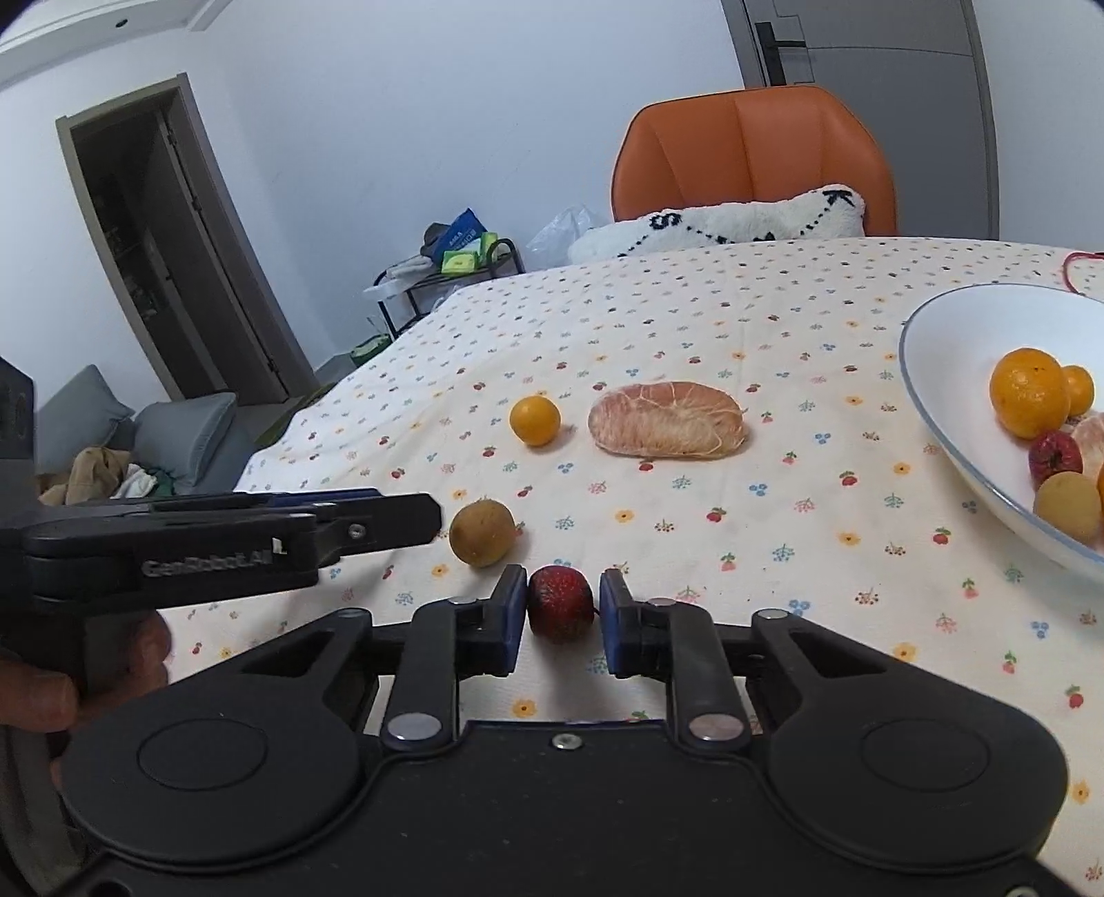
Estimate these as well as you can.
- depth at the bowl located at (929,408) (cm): 14.9
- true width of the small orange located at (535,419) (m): 0.025
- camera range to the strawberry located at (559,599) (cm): 12.9
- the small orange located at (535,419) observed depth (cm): 25.2
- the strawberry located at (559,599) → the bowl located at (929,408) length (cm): 14.2
